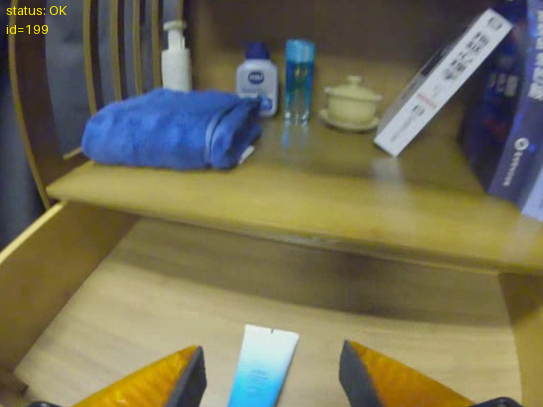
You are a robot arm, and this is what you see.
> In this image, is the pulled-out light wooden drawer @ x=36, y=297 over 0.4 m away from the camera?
No.
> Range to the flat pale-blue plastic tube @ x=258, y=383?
About 0.204 m.
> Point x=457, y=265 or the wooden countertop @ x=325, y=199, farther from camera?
The wooden countertop @ x=325, y=199.
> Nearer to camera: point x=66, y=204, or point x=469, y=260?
Point x=469, y=260.
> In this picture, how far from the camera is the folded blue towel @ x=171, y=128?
About 0.262 m.
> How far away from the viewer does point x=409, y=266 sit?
About 0.328 m.
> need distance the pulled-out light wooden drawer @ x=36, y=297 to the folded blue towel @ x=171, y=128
About 0.227 m.
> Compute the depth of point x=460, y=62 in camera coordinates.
About 0.252 m.
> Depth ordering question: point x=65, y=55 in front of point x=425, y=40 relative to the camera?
No.
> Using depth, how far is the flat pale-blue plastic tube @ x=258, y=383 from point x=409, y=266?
About 0.223 m.
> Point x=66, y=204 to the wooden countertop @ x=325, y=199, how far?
About 0.249 m.
